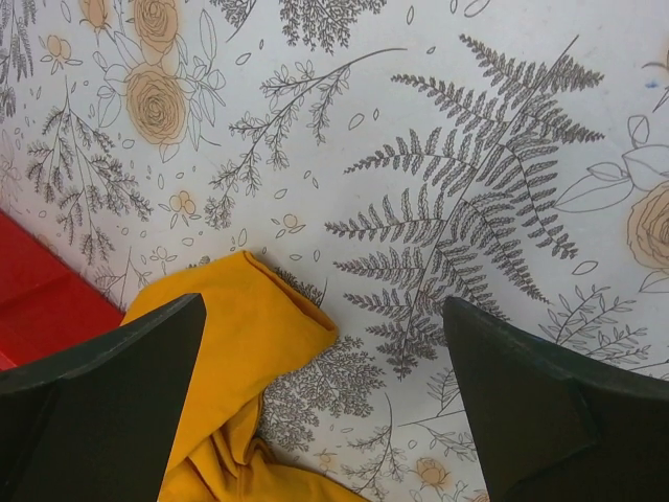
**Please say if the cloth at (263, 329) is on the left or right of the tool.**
left

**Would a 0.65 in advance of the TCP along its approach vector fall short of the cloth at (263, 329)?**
yes

